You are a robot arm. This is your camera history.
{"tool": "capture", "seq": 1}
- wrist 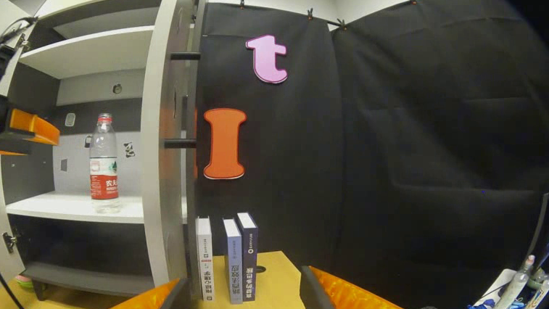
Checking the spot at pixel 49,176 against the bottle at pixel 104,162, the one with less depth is the bottle at pixel 104,162.
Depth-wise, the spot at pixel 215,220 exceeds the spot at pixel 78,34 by 0.389 metres.
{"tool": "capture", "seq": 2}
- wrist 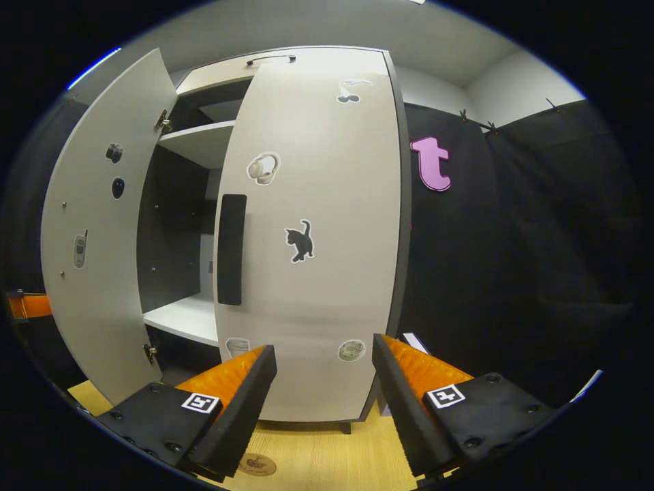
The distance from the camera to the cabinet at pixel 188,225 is 0.518 metres.
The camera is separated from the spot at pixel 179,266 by 0.489 metres.
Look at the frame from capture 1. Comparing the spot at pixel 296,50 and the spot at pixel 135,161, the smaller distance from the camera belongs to the spot at pixel 135,161.
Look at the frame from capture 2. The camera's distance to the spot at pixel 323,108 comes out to 0.280 metres.
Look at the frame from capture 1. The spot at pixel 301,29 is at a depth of 0.986 metres.
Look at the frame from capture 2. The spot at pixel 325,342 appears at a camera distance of 0.287 metres.
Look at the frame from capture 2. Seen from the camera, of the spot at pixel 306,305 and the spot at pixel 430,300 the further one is the spot at pixel 430,300.
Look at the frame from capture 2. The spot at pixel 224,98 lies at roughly 0.384 metres from the camera.
